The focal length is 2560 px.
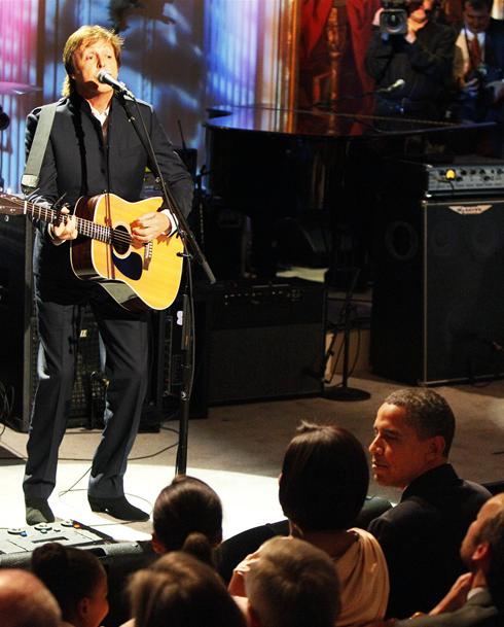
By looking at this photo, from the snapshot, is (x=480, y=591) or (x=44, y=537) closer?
(x=480, y=591)

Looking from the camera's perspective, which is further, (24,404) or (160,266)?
(24,404)

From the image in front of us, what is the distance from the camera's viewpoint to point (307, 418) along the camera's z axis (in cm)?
1335

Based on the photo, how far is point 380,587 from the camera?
5.76 meters

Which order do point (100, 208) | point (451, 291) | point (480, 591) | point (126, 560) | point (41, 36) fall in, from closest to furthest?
1. point (480, 591)
2. point (126, 560)
3. point (100, 208)
4. point (451, 291)
5. point (41, 36)

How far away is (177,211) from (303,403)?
5058 millimetres

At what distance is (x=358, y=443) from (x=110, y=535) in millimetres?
3606

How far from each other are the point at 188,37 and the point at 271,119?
9.05ft

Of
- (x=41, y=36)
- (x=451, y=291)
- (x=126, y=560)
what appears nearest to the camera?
(x=126, y=560)

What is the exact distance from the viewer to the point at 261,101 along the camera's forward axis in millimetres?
21801

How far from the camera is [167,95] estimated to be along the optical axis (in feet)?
67.4

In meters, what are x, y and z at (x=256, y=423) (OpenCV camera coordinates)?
(0.02, 0.56, 13.09)

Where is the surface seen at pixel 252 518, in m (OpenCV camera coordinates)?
(0.00, 0.81, 10.17)

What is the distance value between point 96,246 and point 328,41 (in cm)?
1305

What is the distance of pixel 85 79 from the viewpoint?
30.6 ft

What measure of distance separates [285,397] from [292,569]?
31.4 ft

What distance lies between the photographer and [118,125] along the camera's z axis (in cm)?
957

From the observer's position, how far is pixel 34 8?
726 inches

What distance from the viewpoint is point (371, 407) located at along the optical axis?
1380 centimetres

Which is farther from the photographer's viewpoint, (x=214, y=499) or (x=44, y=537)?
(x=44, y=537)

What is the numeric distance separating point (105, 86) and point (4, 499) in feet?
6.20

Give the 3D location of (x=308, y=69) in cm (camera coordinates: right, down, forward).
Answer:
(49, -211, 2214)

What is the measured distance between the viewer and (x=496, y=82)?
2065 cm
